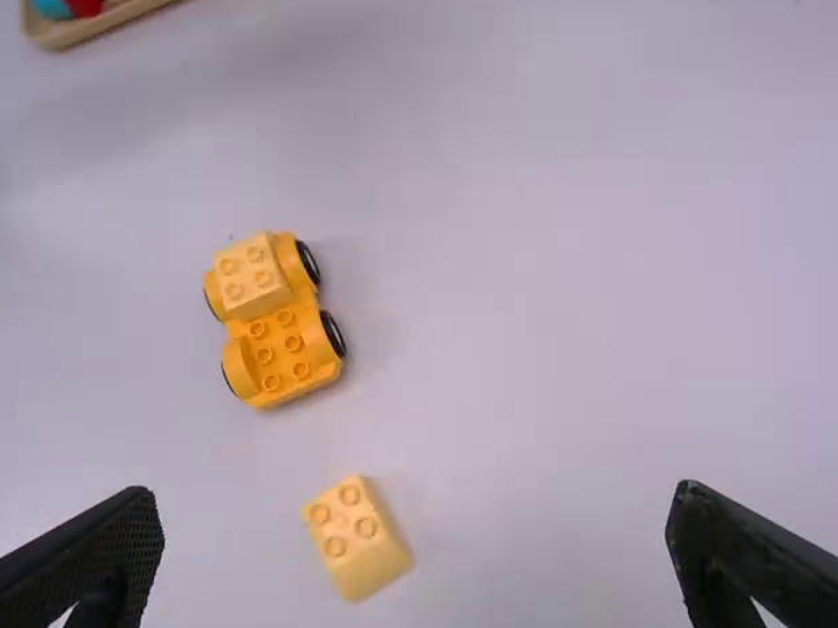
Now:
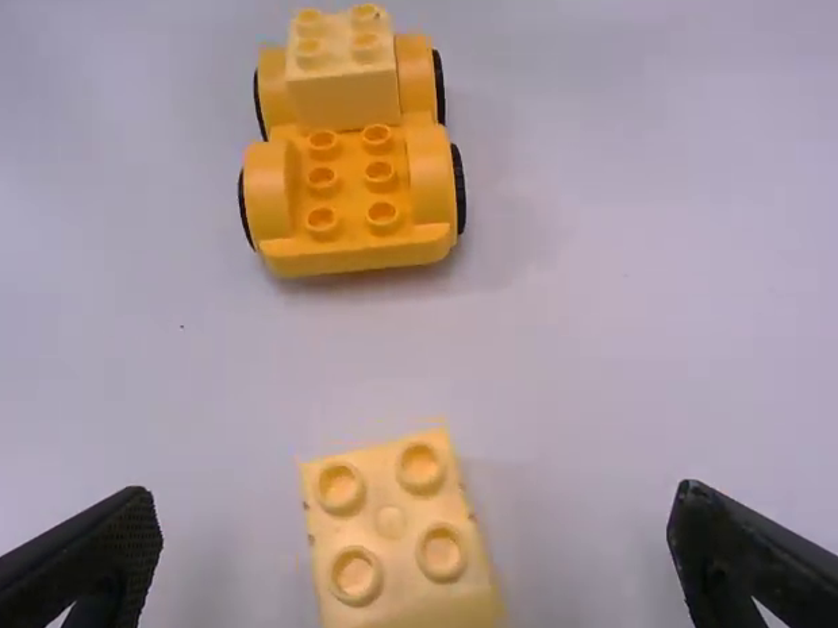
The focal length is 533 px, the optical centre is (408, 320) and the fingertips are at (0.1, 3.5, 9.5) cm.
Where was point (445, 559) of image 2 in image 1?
[367, 529]
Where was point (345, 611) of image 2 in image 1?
[334, 560]
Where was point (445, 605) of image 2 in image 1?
[371, 546]
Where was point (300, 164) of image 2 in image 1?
[250, 348]
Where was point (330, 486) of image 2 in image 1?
[315, 514]
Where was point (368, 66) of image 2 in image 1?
[266, 289]
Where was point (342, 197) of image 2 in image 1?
[277, 363]
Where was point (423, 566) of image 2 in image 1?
[359, 534]
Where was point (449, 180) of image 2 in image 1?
[326, 342]
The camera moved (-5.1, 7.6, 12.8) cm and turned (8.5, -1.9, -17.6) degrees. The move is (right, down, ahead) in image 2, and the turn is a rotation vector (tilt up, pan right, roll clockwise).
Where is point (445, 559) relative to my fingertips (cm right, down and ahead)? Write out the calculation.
Same point in image 1: (367, 529)
Lens distortion: small
Corrected for the turn = (367, 529) rotated by (-8.5, 1.9, 17.6) degrees = (304, 603)
Parallax in x = 304 - 445 = -141 px
Pixels from centre = 304 - 408 = -104 px
Depth = (focal length * move right - pixels from centre * move ahead) / parallax = (533 * (-5.1) - (-104) * 12.8) / (-141) = (-2718.3 - (-1331.2)) / (-141) = -1387.1 / (-141) = 9.8 cm
Right of the camera = (x - centre x) * depth / focal length = (445 - 408) * 9.8 / 533 = 0.7 cm
Down from the camera = (y - centre y) * depth / focal length = (559 - 320) * 9.8 / 533 = 4.4 cm
From the fingertips = (right, down, depth) - fingertips = (0.7, 4.4, 9.8) - (0.1, 3.5, 9.5) = (0.6, 0.9, 0.3) cm
Would closing now pinch that exact spot? maybe
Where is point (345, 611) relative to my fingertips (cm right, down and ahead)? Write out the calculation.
Same point in image 1: (334, 560)
Lens distortion: small
Corrected for the turn = (334, 560) rotated by (-8.5, 1.9, 17.6) degrees = (260, 625)
Parallax in x = 260 - 345 = -85 px
Pixels from centre = 260 - 408 = -148 px
Depth = (focal length * move right - pixels from centre * move ahead) / parallax = (533 * (-5.1) - (-148) * 12.8) / (-85) = (-2718.3 - (-1894.4)) / (-85) = -823.9 / (-85) = 9.7 cm
Right of the camera = (x - centre x) * depth / focal length = (345 - 408) * 9.7 / 533 = -1.1 cm
Down from the camera = (y - centre y) * depth / focal length = (611 - 320) * 9.7 / 533 = 5.3 cm
From the fingertips = (right, down, depth) - fingertips = (-1.1, 5.3, 9.7) - (0.1, 3.5, 9.5) = (-1.2, 1.8, 0.2) cm
Would closing now pinch that exact spot? no
